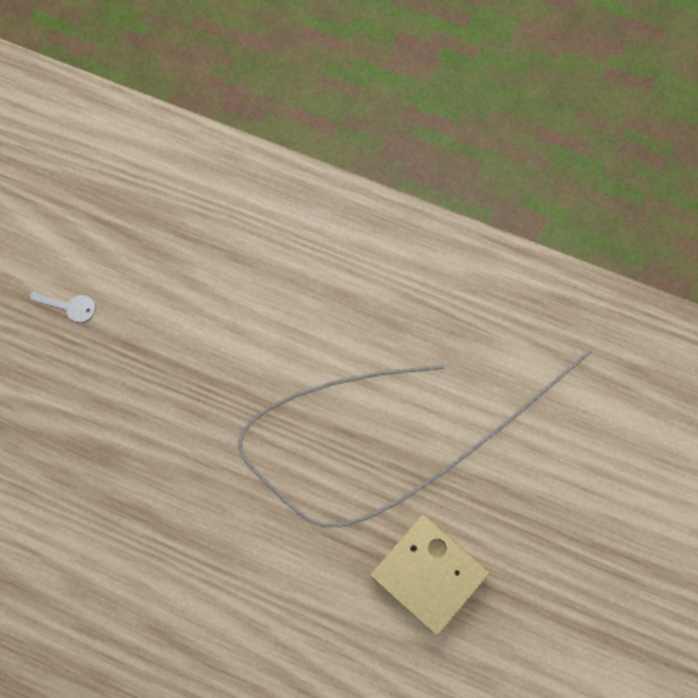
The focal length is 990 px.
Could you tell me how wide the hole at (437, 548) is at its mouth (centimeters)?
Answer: 1.4
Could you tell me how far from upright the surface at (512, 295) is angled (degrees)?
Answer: 90
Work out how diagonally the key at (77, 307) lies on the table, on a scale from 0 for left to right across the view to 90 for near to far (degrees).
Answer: 26
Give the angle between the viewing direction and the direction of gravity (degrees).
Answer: 16
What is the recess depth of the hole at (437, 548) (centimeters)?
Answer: 1.6
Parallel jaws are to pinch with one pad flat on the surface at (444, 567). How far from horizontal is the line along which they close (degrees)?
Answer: 90
